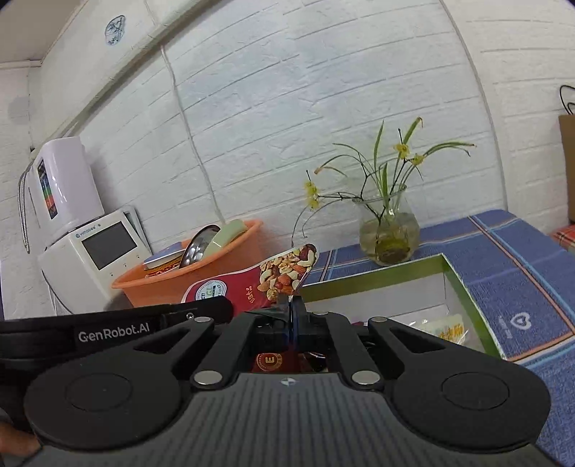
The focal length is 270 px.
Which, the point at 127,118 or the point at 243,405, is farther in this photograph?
the point at 127,118

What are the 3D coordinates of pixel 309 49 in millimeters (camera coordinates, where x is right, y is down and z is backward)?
(45, -384, -464)

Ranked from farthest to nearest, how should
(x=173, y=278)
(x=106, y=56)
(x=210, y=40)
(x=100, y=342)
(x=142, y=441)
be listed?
(x=106, y=56), (x=210, y=40), (x=173, y=278), (x=100, y=342), (x=142, y=441)

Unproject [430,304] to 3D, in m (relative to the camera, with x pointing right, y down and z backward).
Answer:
(0.169, 0.083, -0.277)

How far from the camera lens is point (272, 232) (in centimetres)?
63.0

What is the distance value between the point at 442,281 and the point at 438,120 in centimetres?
35.5

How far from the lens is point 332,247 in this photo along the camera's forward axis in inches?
23.61

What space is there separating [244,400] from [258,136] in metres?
0.572

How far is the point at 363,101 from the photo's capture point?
1.559 feet

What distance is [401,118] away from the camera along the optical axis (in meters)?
0.464

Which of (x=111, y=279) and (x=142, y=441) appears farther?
(x=111, y=279)

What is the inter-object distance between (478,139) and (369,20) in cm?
33.3

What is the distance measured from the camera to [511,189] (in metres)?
0.424

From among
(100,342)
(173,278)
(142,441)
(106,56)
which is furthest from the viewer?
(106,56)

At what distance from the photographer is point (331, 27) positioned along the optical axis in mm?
432

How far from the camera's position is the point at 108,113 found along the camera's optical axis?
0.653m

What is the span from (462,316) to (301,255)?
0.166 metres

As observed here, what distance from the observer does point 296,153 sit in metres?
0.552

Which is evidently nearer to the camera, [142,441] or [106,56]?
[142,441]

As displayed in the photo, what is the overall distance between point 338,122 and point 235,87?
0.805ft

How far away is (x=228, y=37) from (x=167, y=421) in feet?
2.230

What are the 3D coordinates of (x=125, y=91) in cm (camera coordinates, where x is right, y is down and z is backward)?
(-48.2, -42.1, -61.1)

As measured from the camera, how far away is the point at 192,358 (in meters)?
0.068
